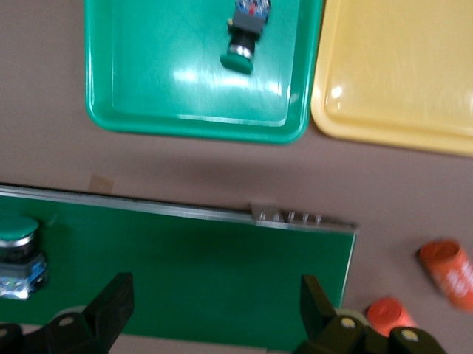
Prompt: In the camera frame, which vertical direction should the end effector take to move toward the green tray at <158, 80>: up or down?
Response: up

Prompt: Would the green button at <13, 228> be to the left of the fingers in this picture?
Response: yep

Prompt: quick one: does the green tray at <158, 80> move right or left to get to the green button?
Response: left

